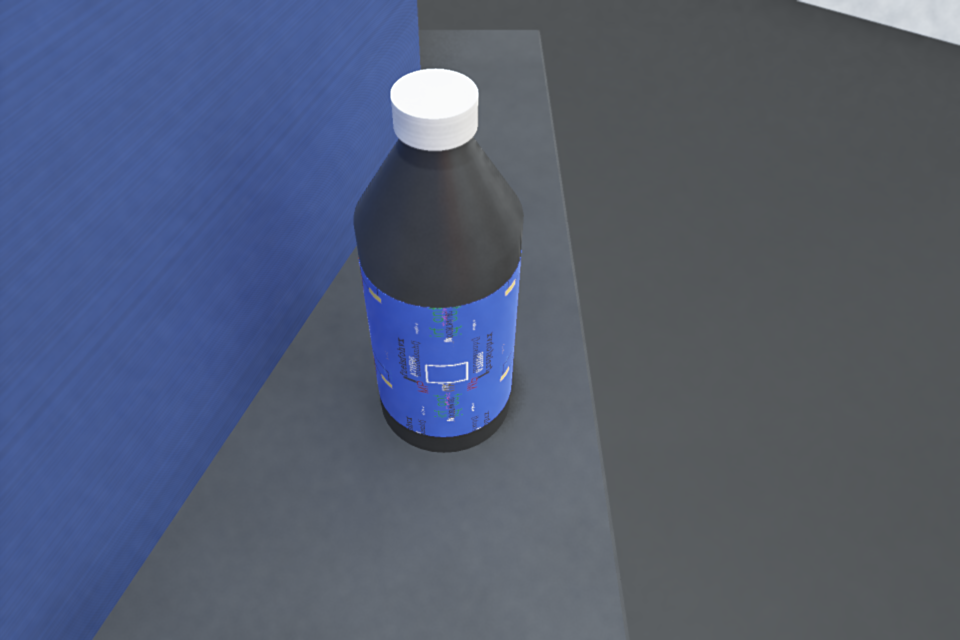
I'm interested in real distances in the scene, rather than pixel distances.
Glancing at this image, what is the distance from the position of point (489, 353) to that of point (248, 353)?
130 mm

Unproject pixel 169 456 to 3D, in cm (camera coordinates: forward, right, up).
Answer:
(33.6, -13.8, -6.1)

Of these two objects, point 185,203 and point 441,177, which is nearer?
point 441,177

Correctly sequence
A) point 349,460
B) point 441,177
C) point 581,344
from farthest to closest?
point 581,344
point 349,460
point 441,177

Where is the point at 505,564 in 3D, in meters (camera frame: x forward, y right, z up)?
(0.341, 0.011, -0.110)

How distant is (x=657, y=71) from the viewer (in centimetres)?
208.8

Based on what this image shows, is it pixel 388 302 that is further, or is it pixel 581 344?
pixel 581 344

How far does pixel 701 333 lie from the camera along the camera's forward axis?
147.9 cm

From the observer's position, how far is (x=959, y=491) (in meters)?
1.263

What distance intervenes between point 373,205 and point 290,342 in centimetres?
16.0

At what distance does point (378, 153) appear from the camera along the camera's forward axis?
0.467 metres

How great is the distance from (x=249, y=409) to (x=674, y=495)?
99.5 cm

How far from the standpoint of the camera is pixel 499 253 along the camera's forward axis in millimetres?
287

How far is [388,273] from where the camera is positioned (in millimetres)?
288

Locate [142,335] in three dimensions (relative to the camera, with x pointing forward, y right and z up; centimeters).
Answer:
(29.5, -13.2, -0.6)

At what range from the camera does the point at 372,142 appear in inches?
17.88

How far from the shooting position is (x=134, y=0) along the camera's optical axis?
0.245 m

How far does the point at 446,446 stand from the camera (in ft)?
1.224

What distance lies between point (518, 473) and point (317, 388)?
0.116 meters

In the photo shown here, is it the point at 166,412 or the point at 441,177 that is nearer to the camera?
the point at 441,177

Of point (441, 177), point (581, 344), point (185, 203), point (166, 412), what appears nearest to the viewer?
point (441, 177)

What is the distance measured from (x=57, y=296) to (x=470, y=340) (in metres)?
0.151

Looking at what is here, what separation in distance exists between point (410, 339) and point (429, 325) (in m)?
0.014
